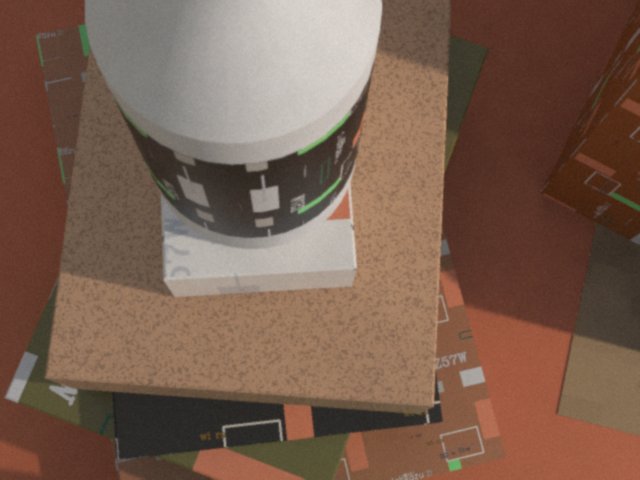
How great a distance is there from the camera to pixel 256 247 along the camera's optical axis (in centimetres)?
30.1

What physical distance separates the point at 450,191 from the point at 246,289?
6.64 inches

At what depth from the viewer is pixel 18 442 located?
432mm

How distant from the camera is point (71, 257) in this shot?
33.2 cm

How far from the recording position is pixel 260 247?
0.301 meters

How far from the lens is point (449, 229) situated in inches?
18.06

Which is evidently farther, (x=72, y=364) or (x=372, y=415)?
(x=372, y=415)

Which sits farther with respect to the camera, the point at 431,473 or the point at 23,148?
the point at 23,148

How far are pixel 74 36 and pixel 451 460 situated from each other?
25.3cm

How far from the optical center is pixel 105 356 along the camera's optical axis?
32.4cm

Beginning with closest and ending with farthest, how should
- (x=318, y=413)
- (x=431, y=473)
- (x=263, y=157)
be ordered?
(x=263, y=157) → (x=318, y=413) → (x=431, y=473)

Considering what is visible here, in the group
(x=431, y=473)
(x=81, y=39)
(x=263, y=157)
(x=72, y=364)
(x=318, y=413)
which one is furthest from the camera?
(x=81, y=39)

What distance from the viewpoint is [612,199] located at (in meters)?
0.427

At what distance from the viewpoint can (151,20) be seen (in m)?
0.192

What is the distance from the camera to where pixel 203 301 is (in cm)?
32.9

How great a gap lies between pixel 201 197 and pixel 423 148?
11.5cm

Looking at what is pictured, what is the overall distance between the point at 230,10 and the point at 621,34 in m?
0.345

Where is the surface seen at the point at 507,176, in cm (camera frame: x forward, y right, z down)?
(46.5, 8.9, -3.0)

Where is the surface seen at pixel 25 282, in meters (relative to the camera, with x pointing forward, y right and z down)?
(0.449, -0.135, 0.019)

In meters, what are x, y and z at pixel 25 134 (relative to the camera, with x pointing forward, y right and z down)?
(0.465, -0.140, -0.050)

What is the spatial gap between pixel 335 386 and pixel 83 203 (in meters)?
0.106

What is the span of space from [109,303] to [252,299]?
4.8cm
